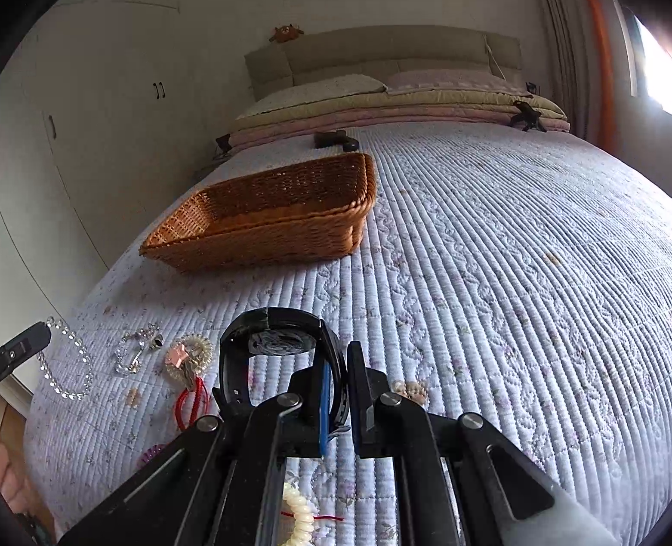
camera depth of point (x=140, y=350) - 21 centimeters
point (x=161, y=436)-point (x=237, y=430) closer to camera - point (x=237, y=430)
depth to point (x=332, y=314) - 21 centimeters
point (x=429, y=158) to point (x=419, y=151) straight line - 6 centimeters
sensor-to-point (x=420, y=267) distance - 24 centimeters
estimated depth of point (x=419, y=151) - 55 centimeters
